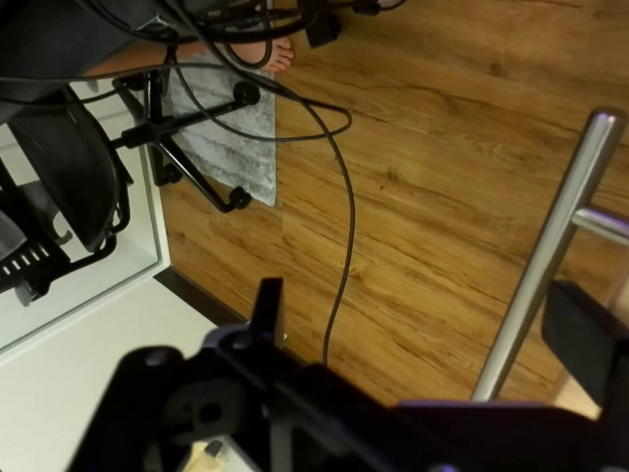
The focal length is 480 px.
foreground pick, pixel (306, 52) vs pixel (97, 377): pixel (306, 52)
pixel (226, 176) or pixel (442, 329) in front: pixel (442, 329)
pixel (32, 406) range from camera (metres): 1.65
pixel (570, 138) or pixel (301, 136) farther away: pixel (301, 136)
